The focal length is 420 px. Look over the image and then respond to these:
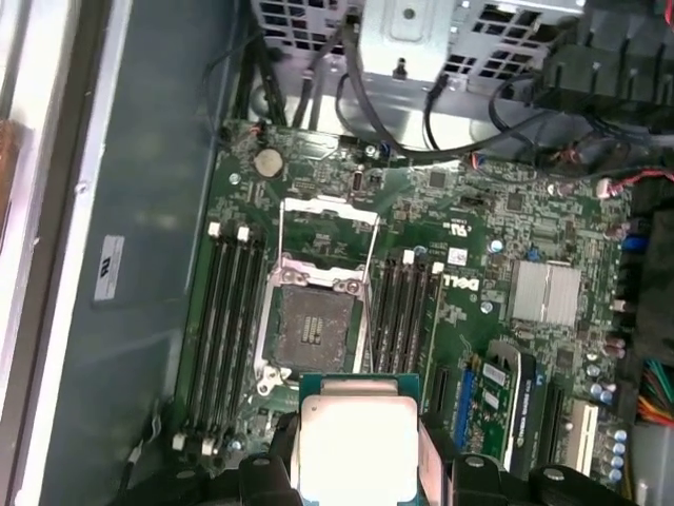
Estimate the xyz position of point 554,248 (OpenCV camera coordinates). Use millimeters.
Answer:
(159, -7, 301)

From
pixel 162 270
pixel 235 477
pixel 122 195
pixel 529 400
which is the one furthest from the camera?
pixel 162 270

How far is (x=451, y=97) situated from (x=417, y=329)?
0.586ft

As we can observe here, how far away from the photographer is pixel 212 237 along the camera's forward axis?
292mm

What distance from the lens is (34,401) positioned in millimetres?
151

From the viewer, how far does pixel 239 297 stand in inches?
11.77

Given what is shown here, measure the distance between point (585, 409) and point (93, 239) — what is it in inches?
12.35

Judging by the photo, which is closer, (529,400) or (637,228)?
(529,400)

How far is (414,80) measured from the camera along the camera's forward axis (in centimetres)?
22.7

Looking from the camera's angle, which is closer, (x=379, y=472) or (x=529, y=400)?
(x=379, y=472)

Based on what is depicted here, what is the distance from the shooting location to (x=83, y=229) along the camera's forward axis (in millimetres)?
154

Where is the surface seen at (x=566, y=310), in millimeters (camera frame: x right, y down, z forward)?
(160, 37, 288)

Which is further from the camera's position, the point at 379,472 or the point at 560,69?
the point at 560,69

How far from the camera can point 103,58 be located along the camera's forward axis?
0.155 metres

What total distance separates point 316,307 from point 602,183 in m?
0.224

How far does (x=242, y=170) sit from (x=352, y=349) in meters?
0.152

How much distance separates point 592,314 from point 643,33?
180mm

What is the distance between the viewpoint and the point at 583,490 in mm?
96

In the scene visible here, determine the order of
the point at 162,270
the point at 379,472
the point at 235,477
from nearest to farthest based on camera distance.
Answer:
the point at 235,477 < the point at 379,472 < the point at 162,270

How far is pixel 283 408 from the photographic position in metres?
0.298

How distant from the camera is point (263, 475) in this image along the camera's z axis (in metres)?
0.096

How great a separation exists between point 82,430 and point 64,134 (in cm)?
13.2

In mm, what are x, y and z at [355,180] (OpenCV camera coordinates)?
(14, -53, 290)
